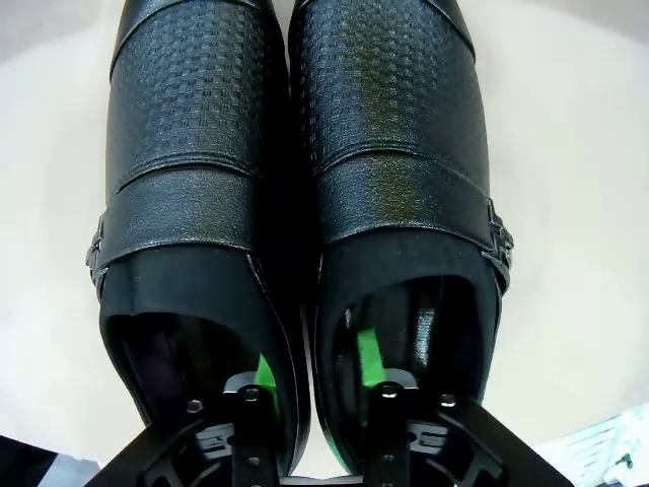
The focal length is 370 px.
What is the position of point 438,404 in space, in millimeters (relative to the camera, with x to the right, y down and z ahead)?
(33, 45, 96)

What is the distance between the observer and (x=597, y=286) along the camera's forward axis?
204 mm

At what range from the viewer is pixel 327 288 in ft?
0.32

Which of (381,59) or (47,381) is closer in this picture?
(381,59)

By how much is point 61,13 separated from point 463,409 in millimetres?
273

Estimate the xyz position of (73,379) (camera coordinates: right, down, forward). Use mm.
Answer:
(-180, 94, 210)

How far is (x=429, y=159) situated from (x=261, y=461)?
0.311 ft

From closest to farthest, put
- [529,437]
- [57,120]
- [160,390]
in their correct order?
[160,390]
[57,120]
[529,437]

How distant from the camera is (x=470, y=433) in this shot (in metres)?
0.08

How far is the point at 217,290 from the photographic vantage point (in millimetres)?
90

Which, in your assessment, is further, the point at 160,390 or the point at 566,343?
the point at 566,343

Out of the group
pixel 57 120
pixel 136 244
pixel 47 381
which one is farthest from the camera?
pixel 47 381

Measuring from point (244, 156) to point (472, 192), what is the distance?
0.07 meters

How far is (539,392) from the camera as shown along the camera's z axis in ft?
0.74

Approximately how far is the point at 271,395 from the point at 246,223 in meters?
0.05

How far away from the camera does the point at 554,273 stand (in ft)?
0.65

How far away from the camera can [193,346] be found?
0.400 ft

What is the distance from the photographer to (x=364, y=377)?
0.355ft

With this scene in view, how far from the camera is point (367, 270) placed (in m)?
0.09

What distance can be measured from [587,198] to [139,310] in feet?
0.79

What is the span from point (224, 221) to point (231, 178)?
0.045 feet

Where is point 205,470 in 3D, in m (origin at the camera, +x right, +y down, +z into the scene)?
(-0.035, 0.065, 0.091)

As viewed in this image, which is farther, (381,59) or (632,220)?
(632,220)
